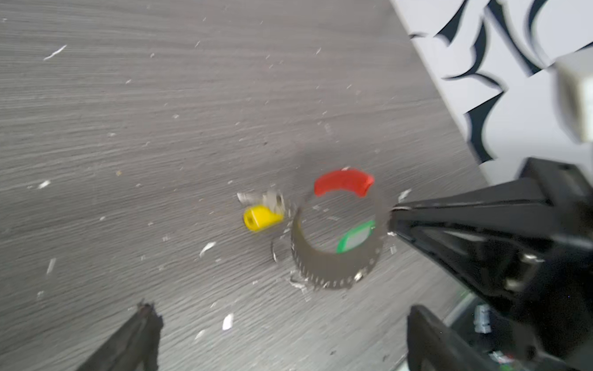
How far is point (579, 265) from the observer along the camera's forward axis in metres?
0.152

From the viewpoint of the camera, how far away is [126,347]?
79mm

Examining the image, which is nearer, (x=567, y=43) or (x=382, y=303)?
(x=382, y=303)

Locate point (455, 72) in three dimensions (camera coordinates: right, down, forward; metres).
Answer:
(0.365, -0.248, 0.687)

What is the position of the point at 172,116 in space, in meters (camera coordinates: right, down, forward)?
(-0.127, -0.067, 0.290)

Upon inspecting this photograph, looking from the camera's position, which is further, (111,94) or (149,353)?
(111,94)

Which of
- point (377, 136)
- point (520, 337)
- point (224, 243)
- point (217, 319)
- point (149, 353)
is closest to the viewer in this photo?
point (149, 353)

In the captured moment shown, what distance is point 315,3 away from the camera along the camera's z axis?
1.662 ft

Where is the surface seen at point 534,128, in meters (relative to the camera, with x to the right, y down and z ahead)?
(0.467, -0.109, 0.607)

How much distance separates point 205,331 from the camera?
0.250 meters

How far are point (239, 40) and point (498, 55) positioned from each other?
0.558 m

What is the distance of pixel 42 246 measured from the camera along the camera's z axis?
20.6 centimetres

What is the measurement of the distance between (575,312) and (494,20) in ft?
2.156

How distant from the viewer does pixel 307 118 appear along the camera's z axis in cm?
39.7

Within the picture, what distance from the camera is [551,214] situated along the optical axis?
0.513 ft

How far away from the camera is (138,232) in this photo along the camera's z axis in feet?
0.797

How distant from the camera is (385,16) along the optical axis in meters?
0.638

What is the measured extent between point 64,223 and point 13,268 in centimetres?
3.7

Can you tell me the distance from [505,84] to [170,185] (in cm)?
68.1

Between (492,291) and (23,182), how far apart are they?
0.320 meters

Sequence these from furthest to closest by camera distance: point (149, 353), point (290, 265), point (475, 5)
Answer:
point (475, 5) > point (290, 265) > point (149, 353)

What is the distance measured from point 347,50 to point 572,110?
1.400 feet

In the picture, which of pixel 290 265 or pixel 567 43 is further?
pixel 567 43
